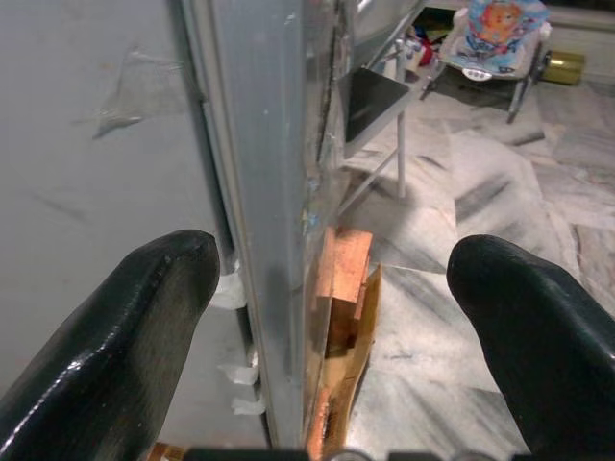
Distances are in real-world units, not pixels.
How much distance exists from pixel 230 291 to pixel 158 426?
0.17 m

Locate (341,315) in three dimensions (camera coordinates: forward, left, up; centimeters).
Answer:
(81.6, -6.9, -17.7)

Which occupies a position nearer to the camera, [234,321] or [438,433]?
[234,321]

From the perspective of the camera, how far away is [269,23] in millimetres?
134

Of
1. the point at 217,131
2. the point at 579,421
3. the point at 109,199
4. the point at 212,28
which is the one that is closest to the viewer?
the point at 579,421

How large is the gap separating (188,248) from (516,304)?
68 mm

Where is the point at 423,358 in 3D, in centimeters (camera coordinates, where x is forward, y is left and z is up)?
(90.0, -26.5, -29.5)

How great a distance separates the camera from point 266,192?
18.9cm

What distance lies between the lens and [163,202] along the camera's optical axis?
199 mm

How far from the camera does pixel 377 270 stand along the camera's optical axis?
103.6 centimetres

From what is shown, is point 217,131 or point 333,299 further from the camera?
point 333,299

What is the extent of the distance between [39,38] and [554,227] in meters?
1.39

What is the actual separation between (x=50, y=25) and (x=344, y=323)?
2.499ft

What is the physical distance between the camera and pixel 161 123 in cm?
16.5

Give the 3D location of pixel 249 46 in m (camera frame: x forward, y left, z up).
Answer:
(0.140, 0.021, 0.066)

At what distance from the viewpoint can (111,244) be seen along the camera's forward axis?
0.23 m

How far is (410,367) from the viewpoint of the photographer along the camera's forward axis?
88.6cm

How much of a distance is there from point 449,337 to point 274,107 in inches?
35.92

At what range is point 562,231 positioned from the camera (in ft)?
3.96

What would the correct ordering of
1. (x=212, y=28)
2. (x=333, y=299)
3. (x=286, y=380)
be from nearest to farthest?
(x=212, y=28), (x=286, y=380), (x=333, y=299)

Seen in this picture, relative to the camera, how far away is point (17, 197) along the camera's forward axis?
219 mm

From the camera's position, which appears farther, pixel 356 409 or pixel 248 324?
pixel 356 409

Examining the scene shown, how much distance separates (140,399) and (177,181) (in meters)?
0.14
